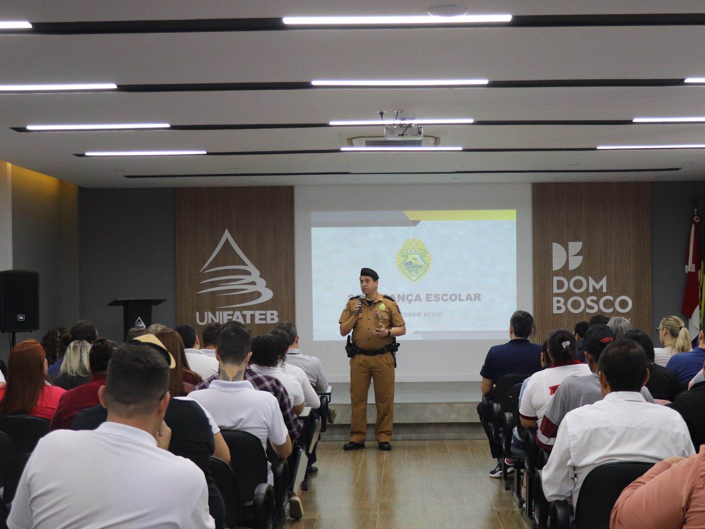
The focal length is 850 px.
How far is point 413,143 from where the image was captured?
7127 millimetres

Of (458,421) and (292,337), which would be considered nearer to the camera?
(292,337)

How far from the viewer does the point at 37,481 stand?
232 cm

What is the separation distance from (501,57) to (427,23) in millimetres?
833

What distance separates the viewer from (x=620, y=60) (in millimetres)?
5228

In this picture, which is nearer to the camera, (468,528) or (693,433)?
(693,433)

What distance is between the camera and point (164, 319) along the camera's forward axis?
11.8m

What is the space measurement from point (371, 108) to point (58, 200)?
6.53 metres

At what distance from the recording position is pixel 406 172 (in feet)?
34.4

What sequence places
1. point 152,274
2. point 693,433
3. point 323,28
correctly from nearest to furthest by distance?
point 693,433 < point 323,28 < point 152,274

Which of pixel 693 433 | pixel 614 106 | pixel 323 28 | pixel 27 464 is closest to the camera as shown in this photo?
pixel 27 464

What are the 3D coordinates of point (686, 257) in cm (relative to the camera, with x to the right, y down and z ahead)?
(454, -9, 1127)

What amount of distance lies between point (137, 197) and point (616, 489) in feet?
32.6

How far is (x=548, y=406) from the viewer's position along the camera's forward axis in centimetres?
416

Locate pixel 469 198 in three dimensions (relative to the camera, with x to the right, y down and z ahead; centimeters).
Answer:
(158, -89, 1133)

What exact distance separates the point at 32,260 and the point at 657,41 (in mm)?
8390

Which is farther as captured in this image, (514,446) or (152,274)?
(152,274)

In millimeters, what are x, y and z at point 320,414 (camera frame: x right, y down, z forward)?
(-247, 1184, 6649)

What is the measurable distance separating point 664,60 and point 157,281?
8.17m

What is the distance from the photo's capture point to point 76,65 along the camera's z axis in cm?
538

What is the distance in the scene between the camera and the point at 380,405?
8487mm

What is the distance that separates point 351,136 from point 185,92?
2.01 metres

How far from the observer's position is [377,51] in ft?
16.5
